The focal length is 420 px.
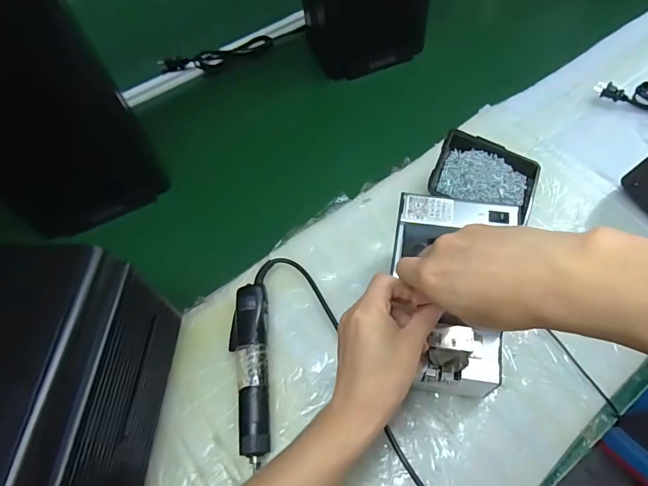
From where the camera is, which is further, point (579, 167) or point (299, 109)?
point (299, 109)

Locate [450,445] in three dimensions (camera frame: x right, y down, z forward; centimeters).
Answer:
(14.2, 22.8, 44.1)

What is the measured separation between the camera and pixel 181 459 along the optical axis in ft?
1.520

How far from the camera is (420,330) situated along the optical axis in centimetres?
33.6

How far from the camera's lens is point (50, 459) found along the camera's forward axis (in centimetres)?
31.4

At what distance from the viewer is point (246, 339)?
496 millimetres

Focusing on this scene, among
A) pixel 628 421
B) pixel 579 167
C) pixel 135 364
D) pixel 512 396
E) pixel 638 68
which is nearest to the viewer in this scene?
pixel 135 364

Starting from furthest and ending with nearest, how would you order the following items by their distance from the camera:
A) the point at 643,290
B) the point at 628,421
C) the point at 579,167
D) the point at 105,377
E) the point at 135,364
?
1. the point at 628,421
2. the point at 579,167
3. the point at 135,364
4. the point at 105,377
5. the point at 643,290

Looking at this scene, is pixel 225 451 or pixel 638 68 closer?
pixel 225 451

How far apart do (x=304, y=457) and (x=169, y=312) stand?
0.237m

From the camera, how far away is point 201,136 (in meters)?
0.734

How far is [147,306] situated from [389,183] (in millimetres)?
376

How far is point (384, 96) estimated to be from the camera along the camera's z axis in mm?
841

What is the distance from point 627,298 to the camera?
0.188m

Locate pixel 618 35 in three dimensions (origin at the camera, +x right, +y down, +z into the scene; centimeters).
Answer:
(57.4, -40.0, 80.6)

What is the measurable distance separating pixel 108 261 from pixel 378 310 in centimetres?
24.5

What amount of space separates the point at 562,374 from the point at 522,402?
60mm

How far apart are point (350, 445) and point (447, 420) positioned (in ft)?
0.674

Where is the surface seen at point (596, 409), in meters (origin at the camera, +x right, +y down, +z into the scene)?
(0.314, 0.192, 0.441)

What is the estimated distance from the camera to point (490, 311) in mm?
243

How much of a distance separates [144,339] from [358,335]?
0.229 metres

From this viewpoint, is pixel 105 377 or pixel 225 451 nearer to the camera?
pixel 105 377

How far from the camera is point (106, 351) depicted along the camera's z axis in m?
0.371
